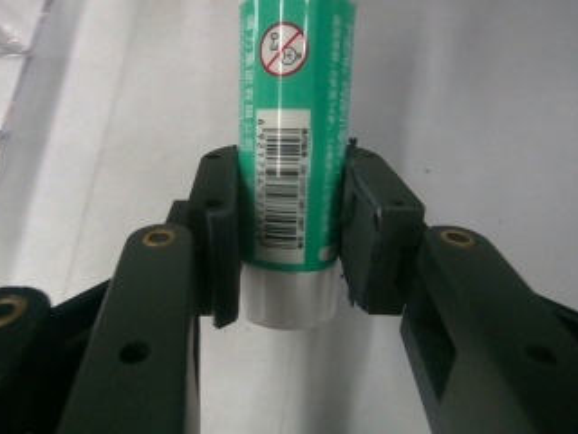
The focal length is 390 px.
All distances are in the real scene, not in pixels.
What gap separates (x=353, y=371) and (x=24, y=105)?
182 mm

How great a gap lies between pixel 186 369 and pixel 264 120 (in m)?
0.05

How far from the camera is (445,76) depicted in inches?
5.40

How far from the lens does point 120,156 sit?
0.16 meters

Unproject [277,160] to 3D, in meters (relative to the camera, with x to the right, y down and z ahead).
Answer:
(-0.002, -0.011, 0.078)

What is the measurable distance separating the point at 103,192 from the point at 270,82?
10.8cm

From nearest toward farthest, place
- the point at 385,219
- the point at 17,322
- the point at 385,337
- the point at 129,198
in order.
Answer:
the point at 17,322 → the point at 385,219 → the point at 385,337 → the point at 129,198

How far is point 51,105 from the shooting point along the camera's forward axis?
17.0 cm

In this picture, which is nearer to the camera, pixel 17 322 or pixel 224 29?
pixel 17 322

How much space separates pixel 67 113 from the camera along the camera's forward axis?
0.549ft

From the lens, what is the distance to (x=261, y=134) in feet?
0.26

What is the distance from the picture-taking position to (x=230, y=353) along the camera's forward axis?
0.422 feet

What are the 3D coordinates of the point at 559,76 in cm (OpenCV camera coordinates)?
(8.5, -4.4, 13.0)

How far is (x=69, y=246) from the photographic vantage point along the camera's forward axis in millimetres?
151

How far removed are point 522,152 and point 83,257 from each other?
0.16m

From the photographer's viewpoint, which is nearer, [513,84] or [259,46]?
[259,46]

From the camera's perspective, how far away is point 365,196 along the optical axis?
0.08 meters

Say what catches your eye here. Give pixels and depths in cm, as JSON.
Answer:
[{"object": "stick", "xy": [293, 136], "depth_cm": 7.6}]
